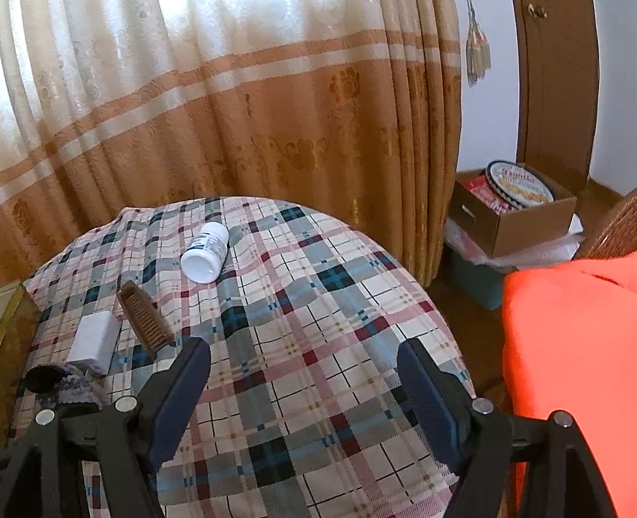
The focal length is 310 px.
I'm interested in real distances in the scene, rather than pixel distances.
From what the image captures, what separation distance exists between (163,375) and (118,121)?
1.763ft

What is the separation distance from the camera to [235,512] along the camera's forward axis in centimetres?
10.7

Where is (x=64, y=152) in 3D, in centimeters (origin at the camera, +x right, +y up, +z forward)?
(-48.7, 20.9, 41.5)

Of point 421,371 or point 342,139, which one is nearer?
point 421,371

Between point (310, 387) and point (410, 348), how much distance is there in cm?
7.9

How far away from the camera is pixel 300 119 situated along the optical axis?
0.606 m

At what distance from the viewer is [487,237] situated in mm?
738

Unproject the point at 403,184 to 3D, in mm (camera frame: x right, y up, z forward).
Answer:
(202, 174, 693)

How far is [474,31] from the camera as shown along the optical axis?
64.0 centimetres

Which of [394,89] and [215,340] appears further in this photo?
[394,89]

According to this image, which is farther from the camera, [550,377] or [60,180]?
[60,180]

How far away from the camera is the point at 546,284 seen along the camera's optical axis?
30.0cm

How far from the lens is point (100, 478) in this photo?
0.118m

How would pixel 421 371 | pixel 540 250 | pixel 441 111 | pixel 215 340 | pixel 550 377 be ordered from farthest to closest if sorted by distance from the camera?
1. pixel 540 250
2. pixel 441 111
3. pixel 550 377
4. pixel 215 340
5. pixel 421 371

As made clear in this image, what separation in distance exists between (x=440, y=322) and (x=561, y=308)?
0.233 metres

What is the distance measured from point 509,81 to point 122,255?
1211 mm

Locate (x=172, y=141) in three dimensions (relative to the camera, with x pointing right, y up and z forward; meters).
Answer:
(-0.256, 0.208, 0.471)

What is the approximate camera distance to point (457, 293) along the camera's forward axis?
37.56 inches

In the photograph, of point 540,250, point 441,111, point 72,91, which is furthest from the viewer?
point 540,250

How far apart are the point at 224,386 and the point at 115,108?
1.694 feet

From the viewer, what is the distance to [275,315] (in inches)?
8.24

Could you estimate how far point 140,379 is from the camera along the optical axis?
0.595ft

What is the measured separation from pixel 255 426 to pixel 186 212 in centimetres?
28.8
